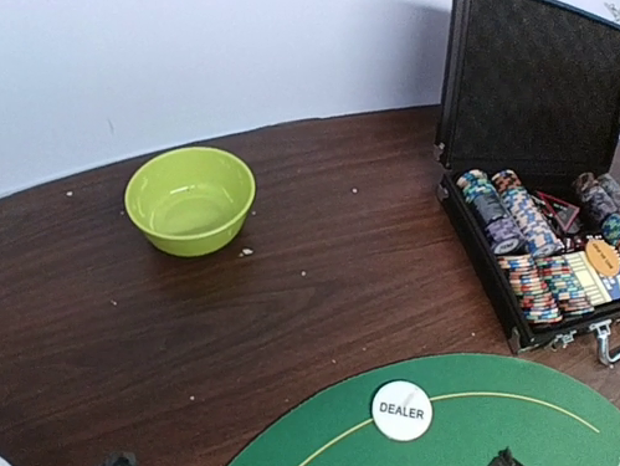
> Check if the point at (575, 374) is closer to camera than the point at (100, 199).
yes
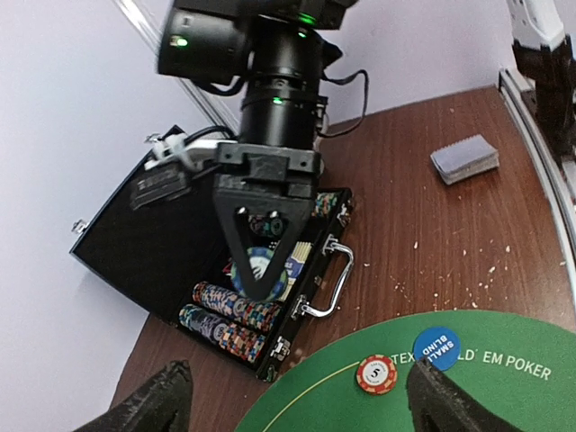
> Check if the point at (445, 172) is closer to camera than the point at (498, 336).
no
